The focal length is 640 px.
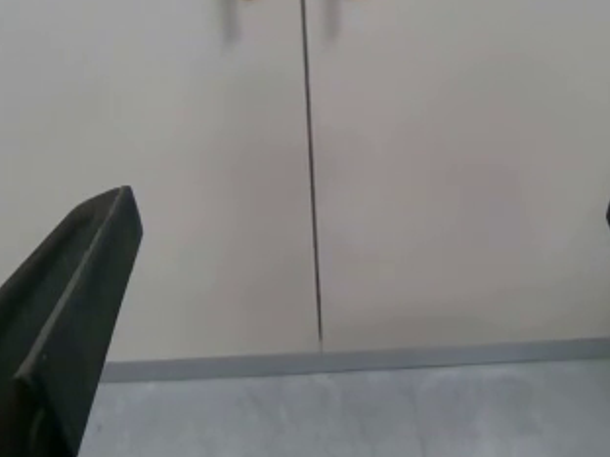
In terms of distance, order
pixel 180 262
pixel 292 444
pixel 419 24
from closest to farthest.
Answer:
pixel 419 24, pixel 180 262, pixel 292 444

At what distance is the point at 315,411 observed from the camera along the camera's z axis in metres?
0.878

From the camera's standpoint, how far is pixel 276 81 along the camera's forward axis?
55.3 centimetres

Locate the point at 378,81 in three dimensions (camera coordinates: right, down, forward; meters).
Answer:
(0.065, -0.131, 0.556)

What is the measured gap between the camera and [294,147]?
0.601 metres

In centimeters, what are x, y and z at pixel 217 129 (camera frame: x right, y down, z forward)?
(-7.9, -9.1, 58.4)

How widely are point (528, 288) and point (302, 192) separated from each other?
31.8 centimetres

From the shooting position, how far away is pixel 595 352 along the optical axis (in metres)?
0.892

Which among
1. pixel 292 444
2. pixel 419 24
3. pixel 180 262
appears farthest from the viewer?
pixel 292 444

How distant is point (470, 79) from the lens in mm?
558

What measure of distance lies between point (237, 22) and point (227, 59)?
1.36 inches

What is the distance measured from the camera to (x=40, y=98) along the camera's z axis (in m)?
0.554

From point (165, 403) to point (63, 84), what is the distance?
1.672ft

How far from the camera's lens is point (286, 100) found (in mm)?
567

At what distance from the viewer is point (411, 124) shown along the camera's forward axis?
0.587 metres

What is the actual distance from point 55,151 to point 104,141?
0.155 feet

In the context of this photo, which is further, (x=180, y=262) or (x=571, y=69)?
(x=180, y=262)

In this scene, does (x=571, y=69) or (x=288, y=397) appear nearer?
(x=571, y=69)

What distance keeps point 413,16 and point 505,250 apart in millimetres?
309

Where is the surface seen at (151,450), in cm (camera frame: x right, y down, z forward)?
(-20.5, 29.8, 84.8)

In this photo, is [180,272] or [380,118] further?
[180,272]

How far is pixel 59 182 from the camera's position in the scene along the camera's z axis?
0.615 metres

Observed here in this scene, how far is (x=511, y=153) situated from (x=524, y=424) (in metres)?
0.422
